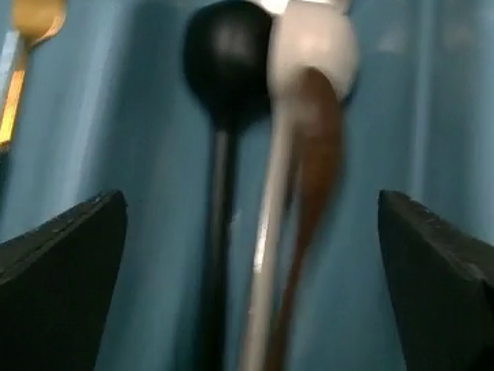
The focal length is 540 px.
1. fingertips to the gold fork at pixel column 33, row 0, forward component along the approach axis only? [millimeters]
About 121 millimeters along the axis.
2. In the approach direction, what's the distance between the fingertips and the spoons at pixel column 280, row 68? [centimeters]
About 7.1 centimeters.
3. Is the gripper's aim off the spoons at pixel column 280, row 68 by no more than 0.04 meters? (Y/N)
Y
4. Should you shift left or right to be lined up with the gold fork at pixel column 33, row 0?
Left.
